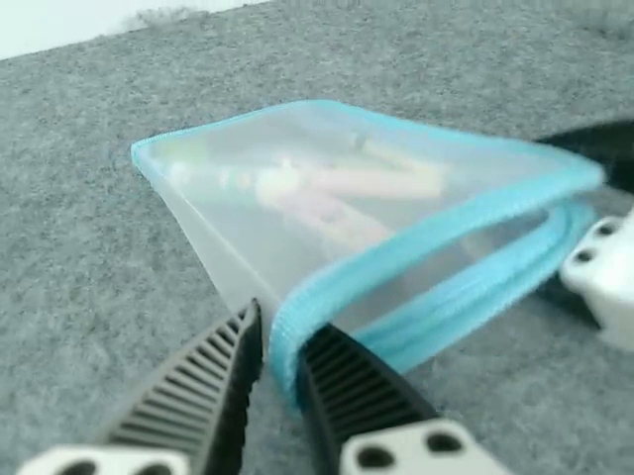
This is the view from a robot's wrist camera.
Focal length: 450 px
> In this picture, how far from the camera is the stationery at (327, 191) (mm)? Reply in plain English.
Looking through the camera, the stationery at (327, 191) is about 215 mm away.
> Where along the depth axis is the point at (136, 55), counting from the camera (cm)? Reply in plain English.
The point at (136, 55) is at a depth of 35.7 cm.
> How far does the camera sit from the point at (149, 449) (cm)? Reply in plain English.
The point at (149, 449) sits 7.8 cm from the camera.
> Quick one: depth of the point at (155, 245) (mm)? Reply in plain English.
The point at (155, 245) lies at roughly 242 mm from the camera.
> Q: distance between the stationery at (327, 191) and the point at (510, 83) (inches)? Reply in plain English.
From the stationery at (327, 191) to the point at (510, 83) it is 7.1 in.
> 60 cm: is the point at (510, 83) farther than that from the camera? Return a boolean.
false
